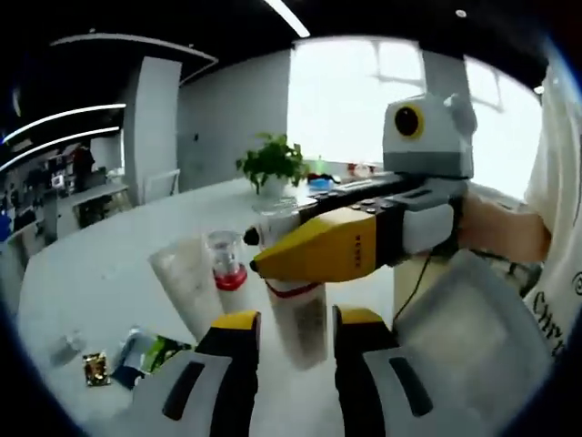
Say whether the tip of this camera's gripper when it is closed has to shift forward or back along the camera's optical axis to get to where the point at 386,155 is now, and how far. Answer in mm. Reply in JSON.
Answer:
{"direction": "forward", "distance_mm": 24}

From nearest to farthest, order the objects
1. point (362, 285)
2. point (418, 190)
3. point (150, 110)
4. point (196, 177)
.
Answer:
point (418, 190) → point (362, 285) → point (150, 110) → point (196, 177)

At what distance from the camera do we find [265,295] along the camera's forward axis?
0.330 metres

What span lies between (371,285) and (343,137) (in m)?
2.160

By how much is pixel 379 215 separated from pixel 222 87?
11.158ft

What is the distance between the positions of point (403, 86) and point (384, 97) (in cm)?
31.1

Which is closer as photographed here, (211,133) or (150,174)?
(150,174)

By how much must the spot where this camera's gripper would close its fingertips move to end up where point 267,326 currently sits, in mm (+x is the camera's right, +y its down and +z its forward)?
(-40, 116, 138)

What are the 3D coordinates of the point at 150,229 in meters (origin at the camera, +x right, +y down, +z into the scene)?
(-0.526, 0.043, 0.558)

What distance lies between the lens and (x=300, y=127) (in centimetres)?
231.0

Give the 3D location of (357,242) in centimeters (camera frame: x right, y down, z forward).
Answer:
(2.4, 0.9, 7.0)

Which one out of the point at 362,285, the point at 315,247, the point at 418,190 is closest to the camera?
the point at 315,247

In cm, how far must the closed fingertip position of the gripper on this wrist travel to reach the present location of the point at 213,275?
8.4

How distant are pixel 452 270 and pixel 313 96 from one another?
251.3cm

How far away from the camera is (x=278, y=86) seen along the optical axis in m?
2.212

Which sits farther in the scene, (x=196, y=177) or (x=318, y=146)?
(x=196, y=177)

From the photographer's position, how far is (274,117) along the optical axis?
2386 mm

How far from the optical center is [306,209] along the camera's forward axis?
0.366 feet

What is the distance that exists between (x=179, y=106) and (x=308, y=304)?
163.33 inches

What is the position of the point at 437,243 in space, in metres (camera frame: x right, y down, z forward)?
(0.072, 0.013, 0.077)

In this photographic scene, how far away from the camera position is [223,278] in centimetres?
17.7

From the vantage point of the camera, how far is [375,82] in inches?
69.17

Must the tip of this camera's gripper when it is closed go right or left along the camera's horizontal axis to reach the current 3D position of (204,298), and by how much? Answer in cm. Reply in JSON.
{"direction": "left", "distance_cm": 7.8}

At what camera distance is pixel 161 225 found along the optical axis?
0.604 m

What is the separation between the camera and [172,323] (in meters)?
0.235

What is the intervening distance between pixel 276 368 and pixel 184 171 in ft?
12.431

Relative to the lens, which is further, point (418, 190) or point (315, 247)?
point (418, 190)
